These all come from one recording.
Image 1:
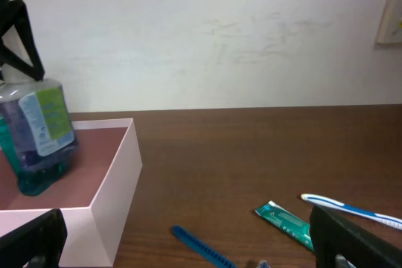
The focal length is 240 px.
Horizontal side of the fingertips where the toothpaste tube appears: right
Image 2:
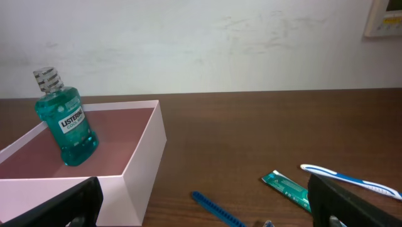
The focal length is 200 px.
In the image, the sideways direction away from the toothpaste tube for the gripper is left.
